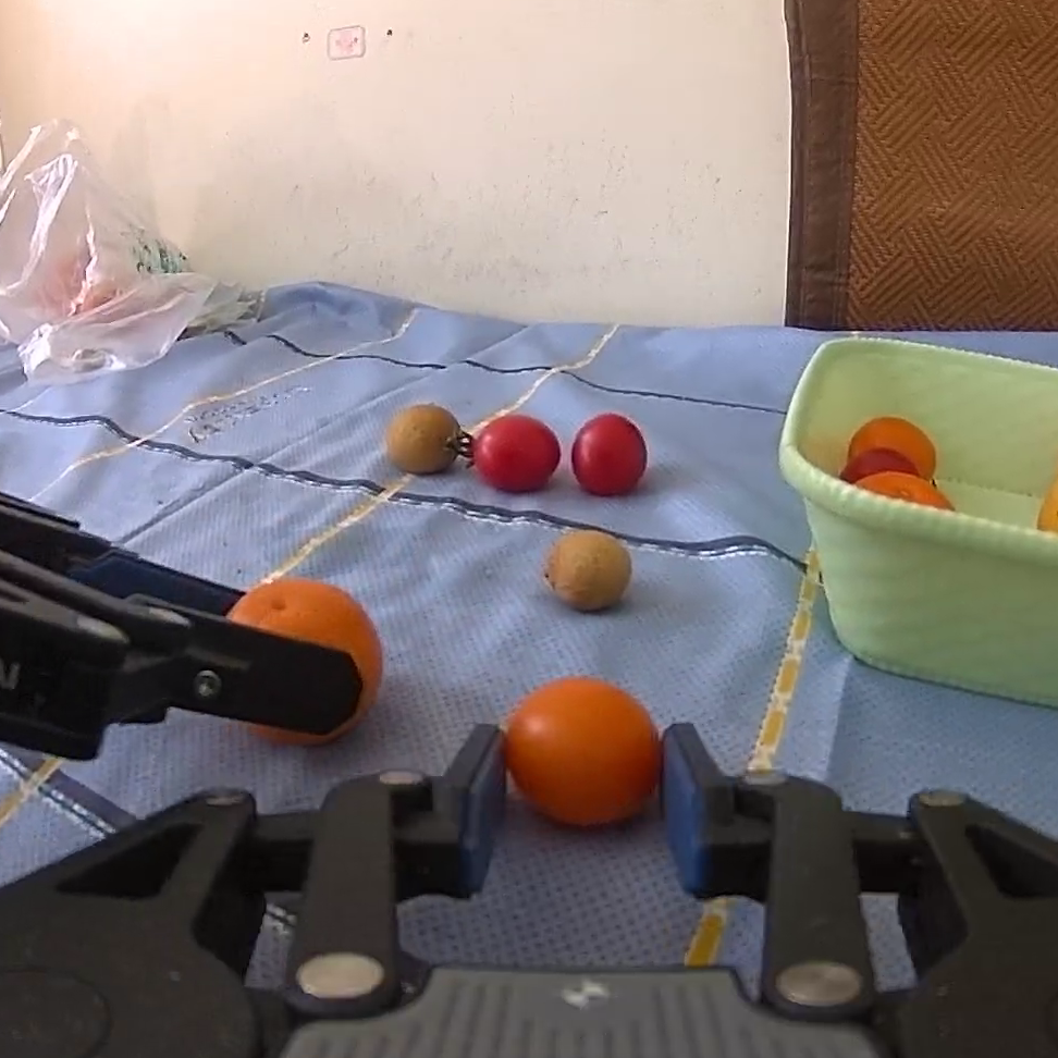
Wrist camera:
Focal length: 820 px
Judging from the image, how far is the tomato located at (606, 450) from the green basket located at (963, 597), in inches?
5.8 in.
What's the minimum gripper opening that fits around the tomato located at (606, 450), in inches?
1.1 in.
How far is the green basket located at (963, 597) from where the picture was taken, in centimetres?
17.0 cm.
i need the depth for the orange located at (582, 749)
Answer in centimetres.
14.0 cm.
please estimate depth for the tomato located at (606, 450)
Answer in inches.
11.3 in.
